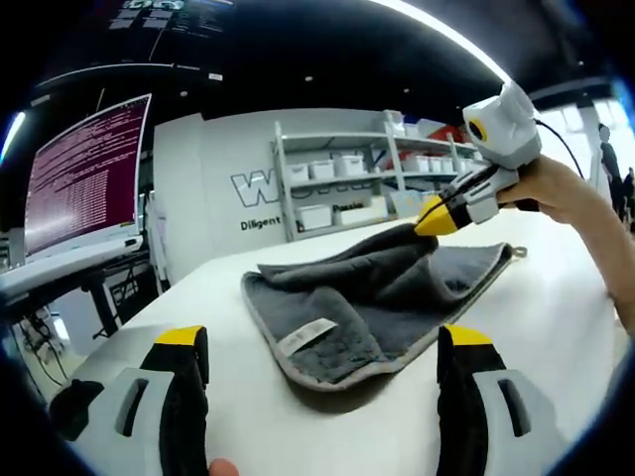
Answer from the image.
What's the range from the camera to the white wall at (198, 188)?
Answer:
approx. 7.4 ft
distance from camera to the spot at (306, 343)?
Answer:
approx. 0.5 ft
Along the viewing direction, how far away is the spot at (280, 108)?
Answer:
approx. 8.9 ft
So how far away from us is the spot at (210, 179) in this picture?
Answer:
approx. 8.0 ft
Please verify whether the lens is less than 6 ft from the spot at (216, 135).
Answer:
no
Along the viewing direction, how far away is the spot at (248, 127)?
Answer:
approx. 8.5 ft
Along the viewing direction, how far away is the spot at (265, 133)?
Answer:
approx. 8.8 ft
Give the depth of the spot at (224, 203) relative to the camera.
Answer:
approx. 8.3 ft
